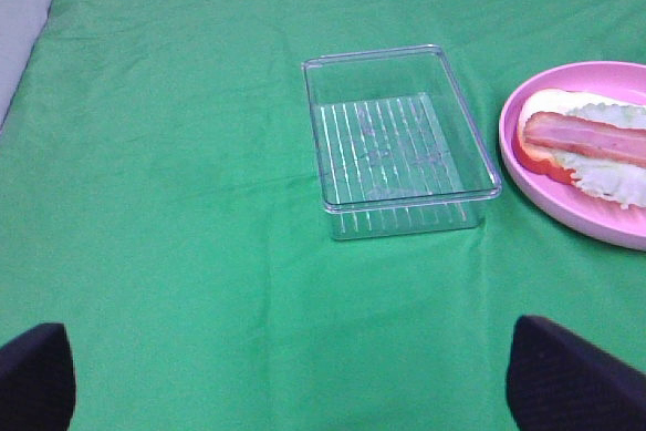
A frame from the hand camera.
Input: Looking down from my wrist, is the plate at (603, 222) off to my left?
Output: No
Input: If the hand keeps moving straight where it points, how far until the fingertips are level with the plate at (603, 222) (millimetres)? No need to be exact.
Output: 272
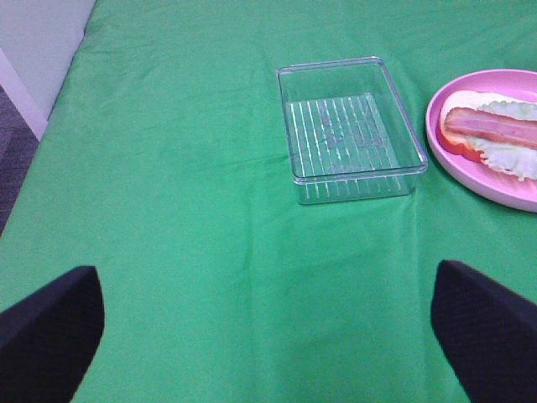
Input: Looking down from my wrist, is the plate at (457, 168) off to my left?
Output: No
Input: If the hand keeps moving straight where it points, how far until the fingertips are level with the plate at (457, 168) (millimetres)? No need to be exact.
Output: 303
